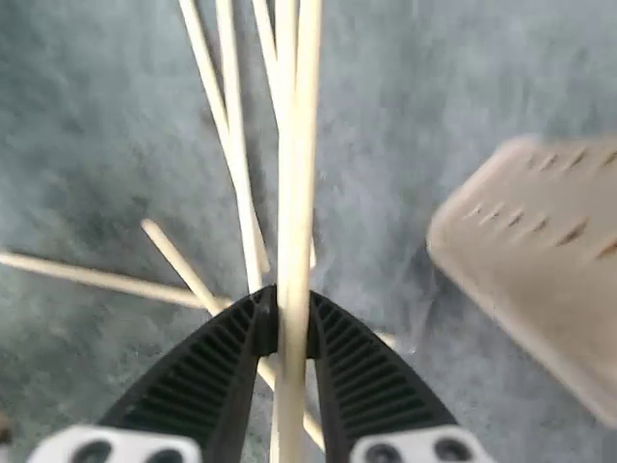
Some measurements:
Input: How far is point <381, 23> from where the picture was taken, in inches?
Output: 7.6 inches
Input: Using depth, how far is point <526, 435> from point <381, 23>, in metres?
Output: 0.206 metres
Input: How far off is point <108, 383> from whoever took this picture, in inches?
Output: 8.4 inches
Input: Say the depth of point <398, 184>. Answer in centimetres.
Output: 20.0 centimetres
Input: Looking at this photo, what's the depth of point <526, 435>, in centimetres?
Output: 21.4 centimetres
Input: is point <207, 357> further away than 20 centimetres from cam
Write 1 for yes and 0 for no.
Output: 0
